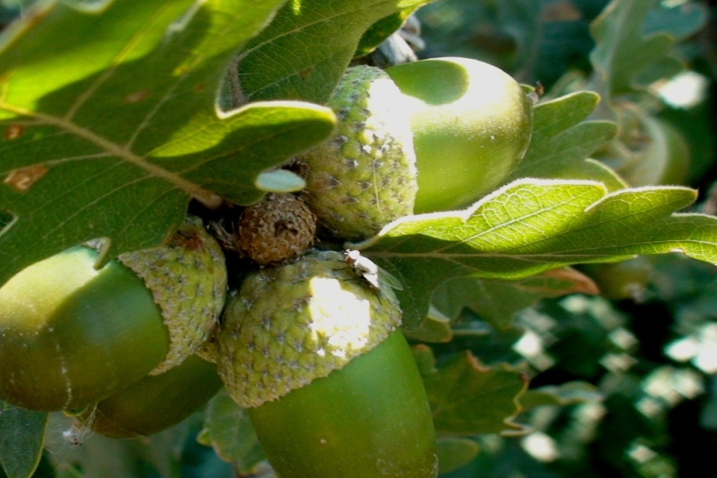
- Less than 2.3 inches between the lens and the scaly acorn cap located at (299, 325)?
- No.
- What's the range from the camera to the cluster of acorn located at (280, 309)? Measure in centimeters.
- 14.2 centimeters from the camera.
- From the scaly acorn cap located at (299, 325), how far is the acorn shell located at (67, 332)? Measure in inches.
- Approximately 0.9 inches.
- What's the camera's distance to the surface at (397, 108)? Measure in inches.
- That's 5.7 inches.
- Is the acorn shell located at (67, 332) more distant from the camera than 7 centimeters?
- Yes.
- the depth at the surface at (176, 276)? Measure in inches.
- Looks like 5.5 inches.
